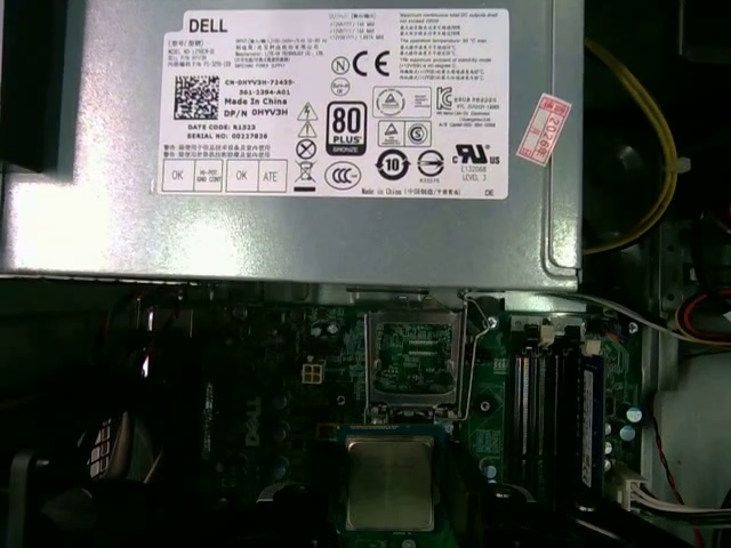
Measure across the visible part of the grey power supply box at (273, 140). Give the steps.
Real size ≈ 11.7 cm
Edges: (59, 138), (581, 145)
Size in the image = √((581 - 59)² + (145 - 138)²) = 522 px
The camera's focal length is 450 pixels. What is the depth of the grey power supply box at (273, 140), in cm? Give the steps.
Depth = focal length · real size / size in the image = 450 · 11.7 / 522 = 10.1 cm
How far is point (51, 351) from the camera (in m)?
0.149
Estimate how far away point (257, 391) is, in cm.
24.1
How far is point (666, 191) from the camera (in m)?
0.169
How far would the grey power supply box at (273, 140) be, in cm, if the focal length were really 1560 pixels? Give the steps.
Depth = focal length · real size / size in the image = 1560 · 11.7 / 522 = 35.0 cm
